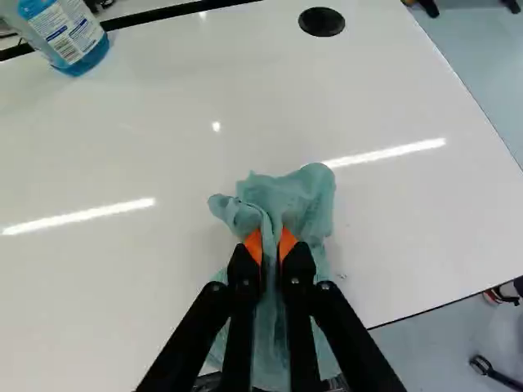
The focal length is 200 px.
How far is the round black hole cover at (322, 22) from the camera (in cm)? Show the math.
True span ≈ 9.2 cm
Opposite edges: (297, 22), (345, 22)
Span in pixels = 345 - 297 = 48 px
Depth = focal length · true span / span in pixels = 200 · 9.2 / 48 = 38.3 cm
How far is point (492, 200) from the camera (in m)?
0.26
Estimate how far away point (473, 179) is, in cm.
27.1
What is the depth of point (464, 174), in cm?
27.3
